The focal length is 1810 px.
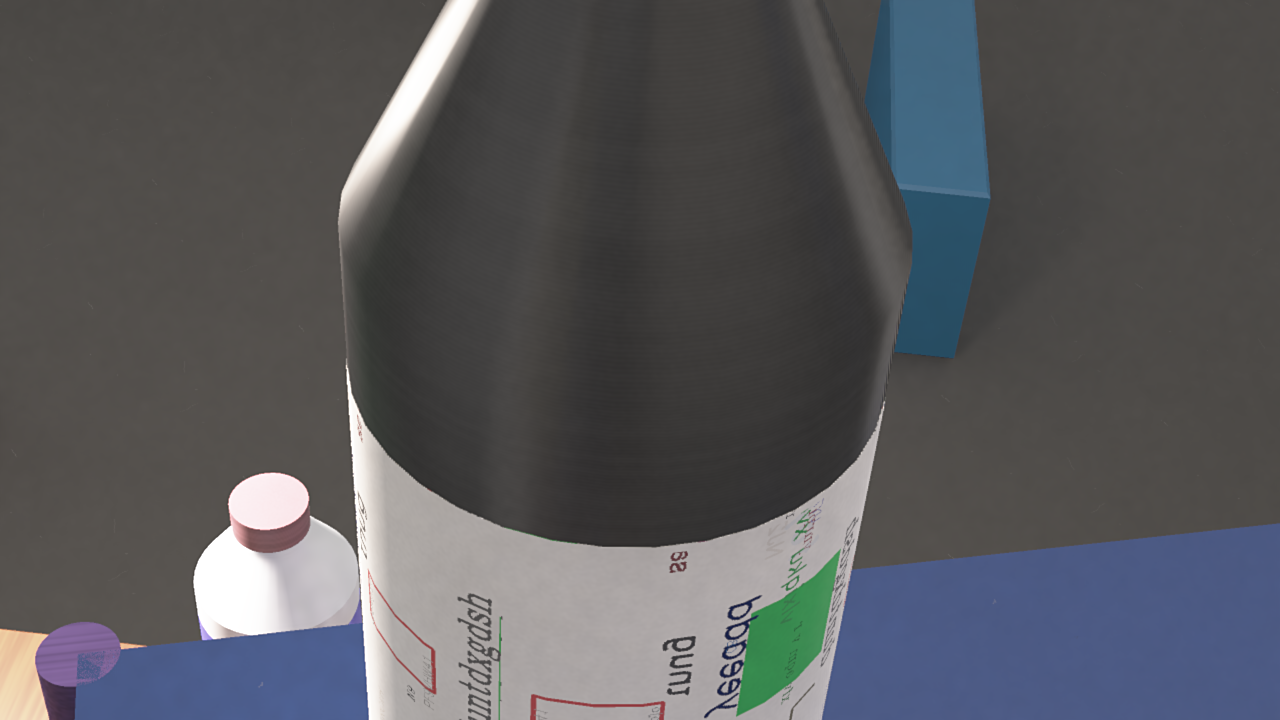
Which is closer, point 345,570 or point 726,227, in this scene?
point 726,227

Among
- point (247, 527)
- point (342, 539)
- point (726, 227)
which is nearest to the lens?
point (726, 227)

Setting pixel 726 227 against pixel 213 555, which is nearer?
pixel 726 227

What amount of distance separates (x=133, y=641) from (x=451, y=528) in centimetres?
149.2

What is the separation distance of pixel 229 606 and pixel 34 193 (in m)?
1.541

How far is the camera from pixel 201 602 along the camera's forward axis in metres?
0.706

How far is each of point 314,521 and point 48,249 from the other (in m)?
1.434

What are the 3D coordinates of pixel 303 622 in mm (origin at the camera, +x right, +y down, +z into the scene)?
(-130, 101, 699)

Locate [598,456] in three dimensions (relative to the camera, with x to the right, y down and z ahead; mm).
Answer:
(-5, 11, 197)

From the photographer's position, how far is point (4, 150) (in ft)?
7.116

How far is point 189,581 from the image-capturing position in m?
1.679

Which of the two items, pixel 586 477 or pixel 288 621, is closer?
pixel 586 477

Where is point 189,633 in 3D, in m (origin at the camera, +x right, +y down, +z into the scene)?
(-0.406, 0.247, 1.633)

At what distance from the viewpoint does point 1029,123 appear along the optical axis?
92.26 inches

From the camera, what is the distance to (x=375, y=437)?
0.714 feet

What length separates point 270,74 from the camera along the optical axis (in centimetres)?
232.6

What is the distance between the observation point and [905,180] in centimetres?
184.3

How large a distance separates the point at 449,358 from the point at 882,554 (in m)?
1.592

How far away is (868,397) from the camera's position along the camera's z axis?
21.3 cm

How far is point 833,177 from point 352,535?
1577 millimetres

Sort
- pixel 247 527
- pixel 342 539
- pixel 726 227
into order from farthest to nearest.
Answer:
pixel 342 539
pixel 247 527
pixel 726 227

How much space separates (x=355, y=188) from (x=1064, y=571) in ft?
0.741

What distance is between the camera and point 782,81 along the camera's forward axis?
0.189 meters
